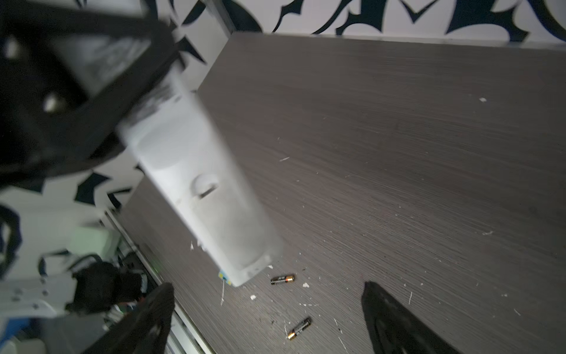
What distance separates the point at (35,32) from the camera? 8.5 cm.
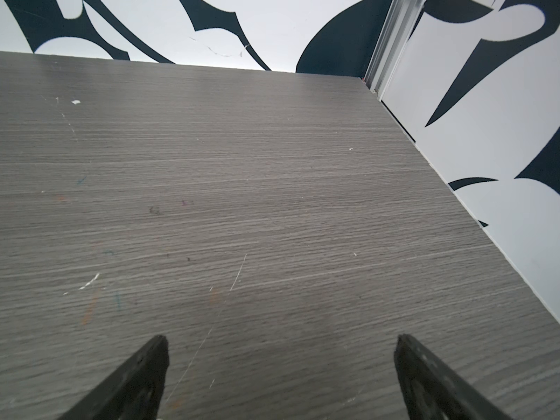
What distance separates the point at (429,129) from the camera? 35.8 cm.
